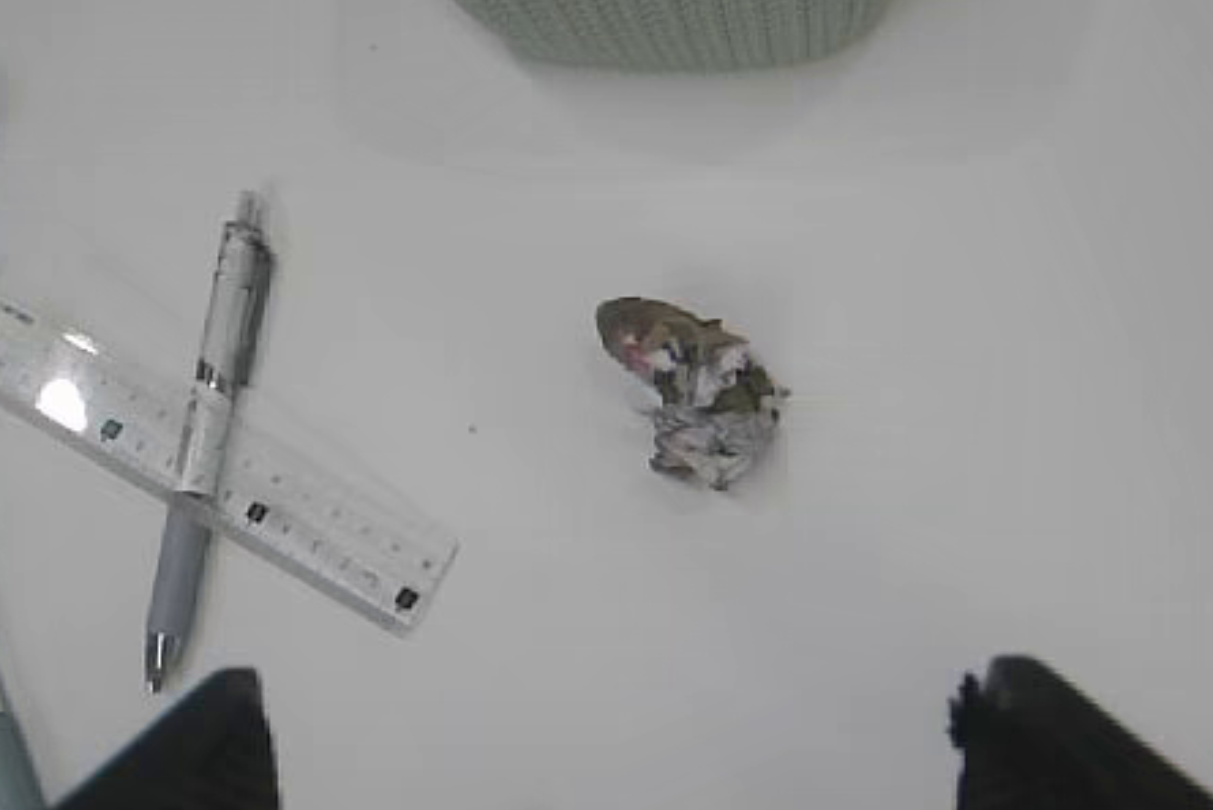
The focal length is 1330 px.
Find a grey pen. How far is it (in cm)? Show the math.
Pixel: (246, 260)
Edges: (158, 689), (257, 200)
Size in the image = sqrt((257 - 158)^2 + (689 - 200)^2) = 499 px
Actual size ≈ 14.9 cm
Depth = focal length * actual size / size in the image = 1330 * 14.9 / 499 = 39.7 cm
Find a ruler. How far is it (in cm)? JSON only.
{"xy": [342, 538], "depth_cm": 37.8}
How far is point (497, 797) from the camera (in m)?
0.354
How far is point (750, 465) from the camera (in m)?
0.358
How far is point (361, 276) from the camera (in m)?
0.402
